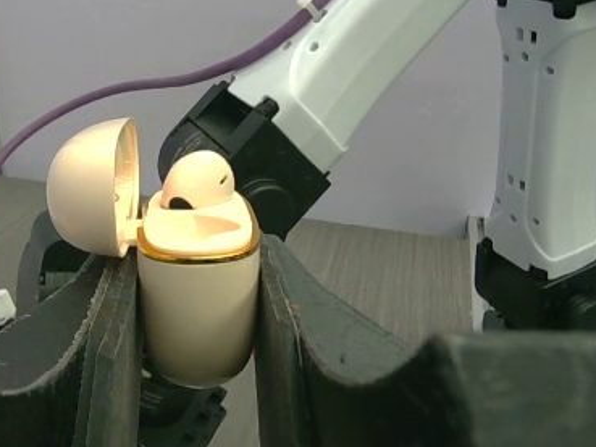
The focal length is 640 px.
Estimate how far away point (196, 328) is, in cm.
11.0
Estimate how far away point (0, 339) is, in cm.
8.5
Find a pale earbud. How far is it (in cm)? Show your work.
Position in the image: (199, 181)
Opposite edges: (165, 179), (233, 179)
Apparent size = 233 - 165 = 68 px
Physical size ≈ 1.4 cm
Distance = focal length · physical size / apparent size = 640 · 1.4 / 68 = 13.2 cm
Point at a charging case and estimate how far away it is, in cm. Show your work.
Position in the image: (196, 254)
Opposite edges: (91, 128), (249, 356)
Apparent size = √((249 - 91)² + (356 - 128)²) = 277 px
Physical size ≈ 5.0 cm
Distance = focal length · physical size / apparent size = 640 · 5.0 / 277 = 11.6 cm
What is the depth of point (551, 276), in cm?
44.0
